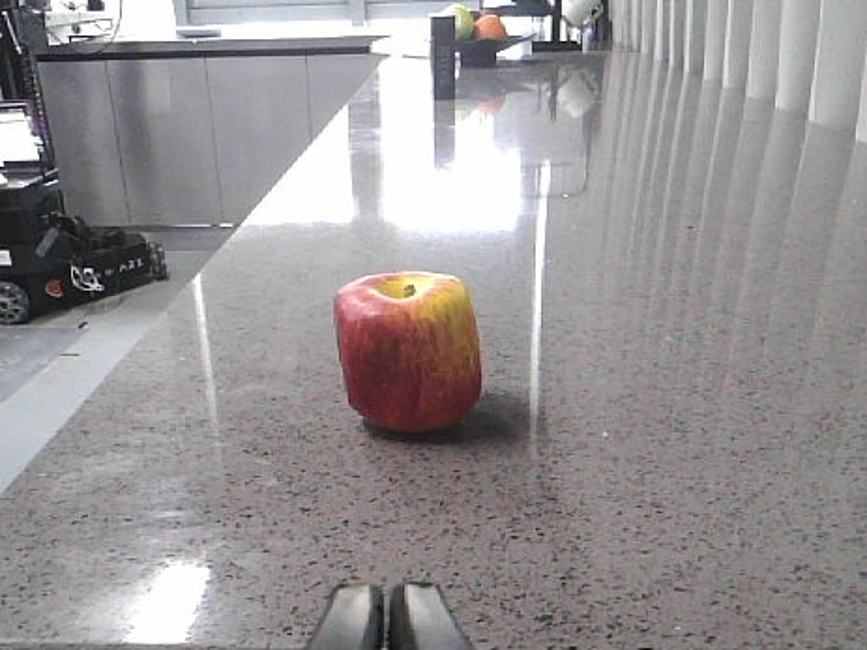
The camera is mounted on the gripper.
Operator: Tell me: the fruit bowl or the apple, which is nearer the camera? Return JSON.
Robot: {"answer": "apple"}
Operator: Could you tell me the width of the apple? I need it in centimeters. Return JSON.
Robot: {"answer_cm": 6}
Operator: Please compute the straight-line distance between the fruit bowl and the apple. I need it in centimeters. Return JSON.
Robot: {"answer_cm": 207}
